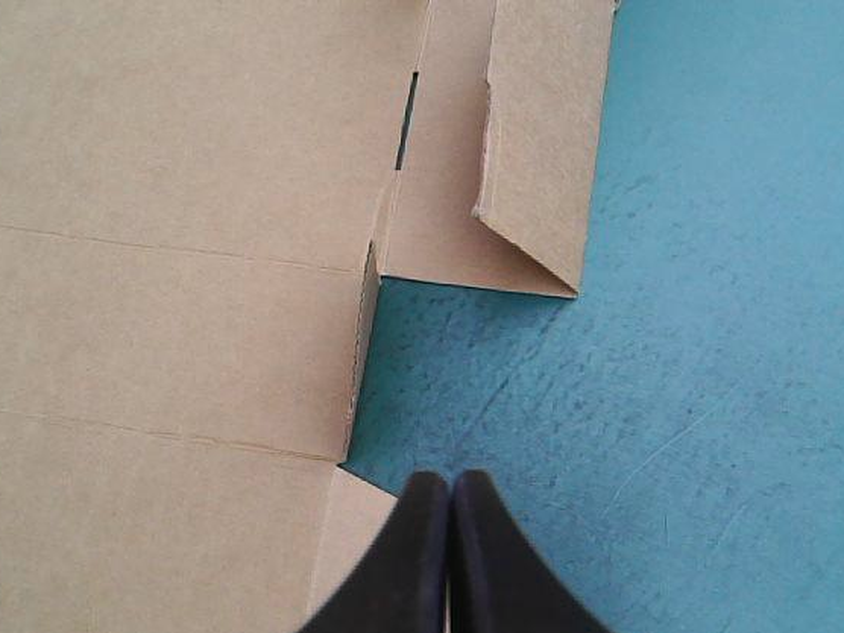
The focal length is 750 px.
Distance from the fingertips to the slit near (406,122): 33cm.
